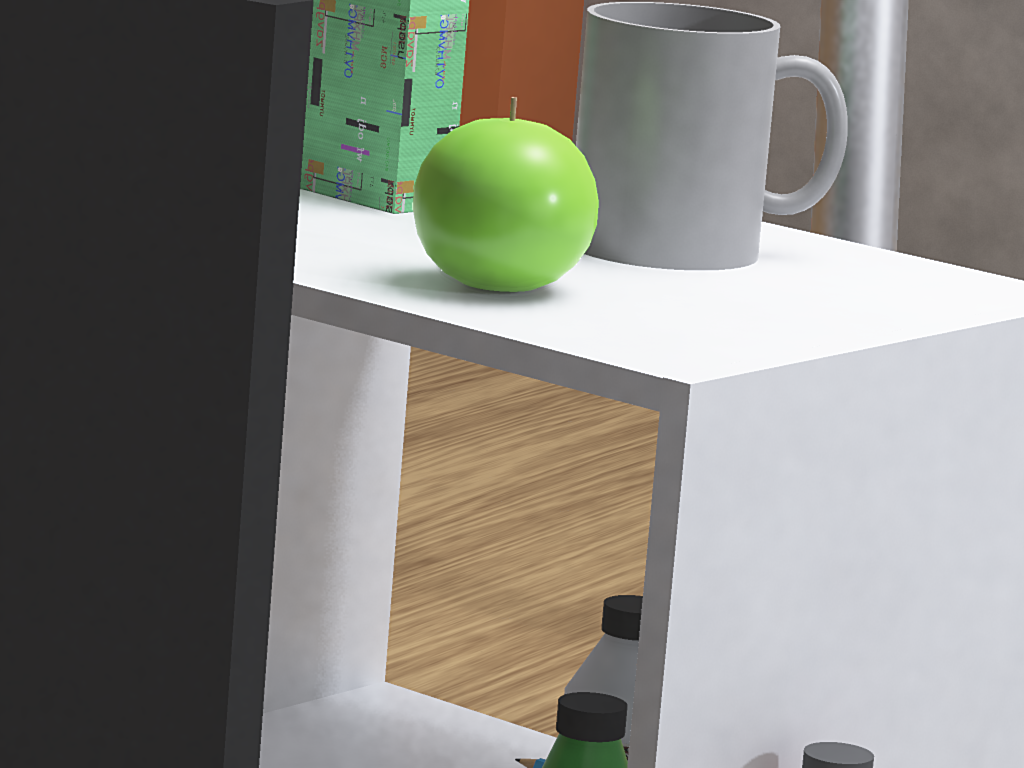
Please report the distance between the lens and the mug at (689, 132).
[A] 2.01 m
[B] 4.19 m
[A] 2.01 m
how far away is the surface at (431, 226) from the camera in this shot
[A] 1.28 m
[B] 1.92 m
[B] 1.92 m
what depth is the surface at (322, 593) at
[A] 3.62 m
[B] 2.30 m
[B] 2.30 m
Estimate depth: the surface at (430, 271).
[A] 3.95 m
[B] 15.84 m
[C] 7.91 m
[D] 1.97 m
[D] 1.97 m
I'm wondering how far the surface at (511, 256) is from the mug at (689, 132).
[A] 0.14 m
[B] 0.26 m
[A] 0.14 m
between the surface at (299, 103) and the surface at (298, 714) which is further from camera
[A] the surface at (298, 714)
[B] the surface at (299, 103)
[A] the surface at (298, 714)
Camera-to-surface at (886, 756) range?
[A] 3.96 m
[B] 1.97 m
[B] 1.97 m
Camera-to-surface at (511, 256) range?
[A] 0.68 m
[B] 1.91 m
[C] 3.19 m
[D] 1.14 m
[B] 1.91 m
